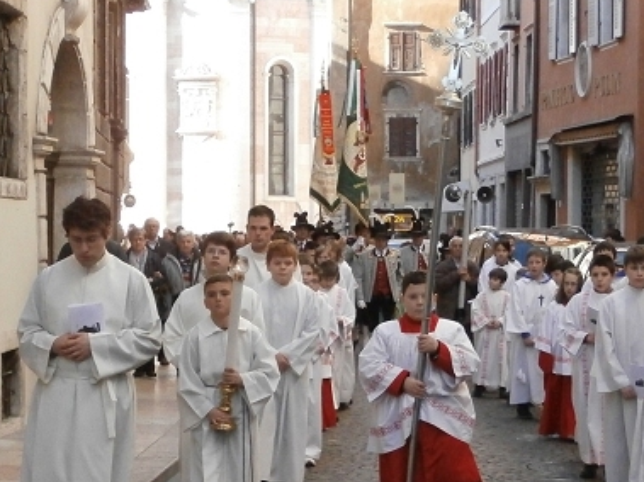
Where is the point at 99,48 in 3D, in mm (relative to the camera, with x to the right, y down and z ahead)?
(-2874, -2490, 23253)

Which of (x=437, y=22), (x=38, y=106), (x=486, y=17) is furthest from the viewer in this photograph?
(x=437, y=22)

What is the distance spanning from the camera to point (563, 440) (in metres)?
15.4

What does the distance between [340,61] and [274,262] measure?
166 ft

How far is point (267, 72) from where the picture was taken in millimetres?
64290

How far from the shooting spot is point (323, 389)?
1599cm

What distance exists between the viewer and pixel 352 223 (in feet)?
167

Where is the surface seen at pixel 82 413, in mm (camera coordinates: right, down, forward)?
(-1123, 808, 8393)

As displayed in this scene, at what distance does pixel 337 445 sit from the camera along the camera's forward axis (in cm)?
1529

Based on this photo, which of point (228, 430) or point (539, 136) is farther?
point (539, 136)

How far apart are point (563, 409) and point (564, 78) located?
2192 centimetres

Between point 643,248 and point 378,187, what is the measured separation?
173ft

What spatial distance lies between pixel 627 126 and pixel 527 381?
47.7 ft

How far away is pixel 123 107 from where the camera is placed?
29.8m

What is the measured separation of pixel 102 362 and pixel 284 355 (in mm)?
3037

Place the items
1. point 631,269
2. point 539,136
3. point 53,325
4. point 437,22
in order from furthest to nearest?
point 437,22 > point 539,136 > point 631,269 > point 53,325

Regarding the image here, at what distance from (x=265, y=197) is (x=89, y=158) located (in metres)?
44.5

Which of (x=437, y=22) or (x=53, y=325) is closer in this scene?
(x=53, y=325)

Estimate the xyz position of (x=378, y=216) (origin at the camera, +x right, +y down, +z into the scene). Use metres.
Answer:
(1.87, -0.82, 59.86)

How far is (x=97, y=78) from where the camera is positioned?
23023 mm

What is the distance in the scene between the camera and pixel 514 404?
1798 centimetres

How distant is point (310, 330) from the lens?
11632 millimetres

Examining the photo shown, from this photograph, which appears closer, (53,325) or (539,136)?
(53,325)
